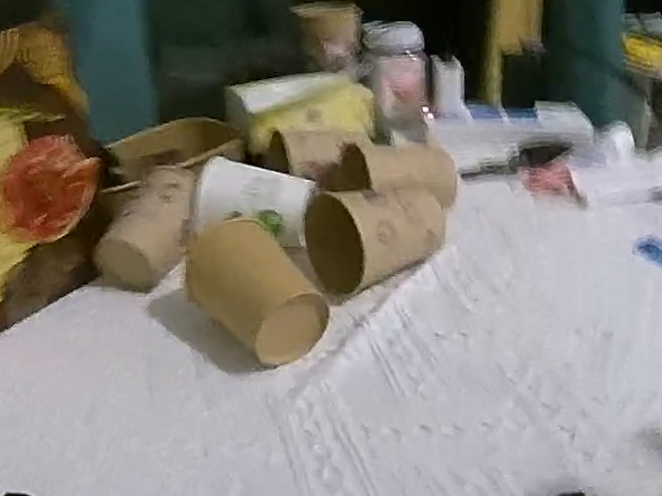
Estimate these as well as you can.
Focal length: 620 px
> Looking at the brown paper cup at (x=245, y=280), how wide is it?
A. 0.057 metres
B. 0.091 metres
A. 0.057 metres
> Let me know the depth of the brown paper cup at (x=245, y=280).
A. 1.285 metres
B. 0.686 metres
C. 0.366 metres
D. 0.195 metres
C. 0.366 metres
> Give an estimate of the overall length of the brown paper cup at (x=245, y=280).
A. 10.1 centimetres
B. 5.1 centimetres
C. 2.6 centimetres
A. 10.1 centimetres
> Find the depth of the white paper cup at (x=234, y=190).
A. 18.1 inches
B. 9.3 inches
A. 18.1 inches
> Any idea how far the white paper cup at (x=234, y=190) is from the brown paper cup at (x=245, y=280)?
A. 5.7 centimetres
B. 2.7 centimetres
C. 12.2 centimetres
C. 12.2 centimetres
